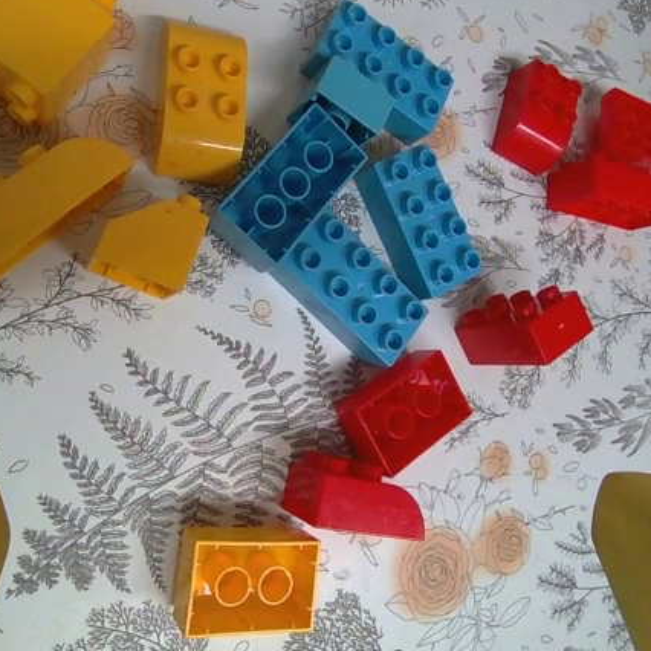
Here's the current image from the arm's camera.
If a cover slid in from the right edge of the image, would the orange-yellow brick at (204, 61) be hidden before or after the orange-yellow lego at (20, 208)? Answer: Before.
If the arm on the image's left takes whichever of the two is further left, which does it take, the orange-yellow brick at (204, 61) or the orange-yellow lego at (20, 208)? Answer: The orange-yellow lego.
